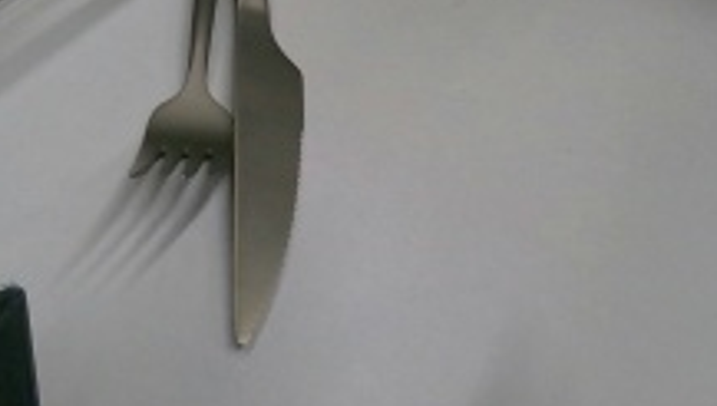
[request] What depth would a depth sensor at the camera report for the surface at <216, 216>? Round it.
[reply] Depth: 17 cm.
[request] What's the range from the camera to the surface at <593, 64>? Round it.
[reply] It's about 25 cm away.
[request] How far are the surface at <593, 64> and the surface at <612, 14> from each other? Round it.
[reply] Close to 4 cm.
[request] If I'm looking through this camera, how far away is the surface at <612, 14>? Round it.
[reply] It's about 27 cm away.
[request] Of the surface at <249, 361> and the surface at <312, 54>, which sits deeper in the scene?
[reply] That's the surface at <312, 54>.
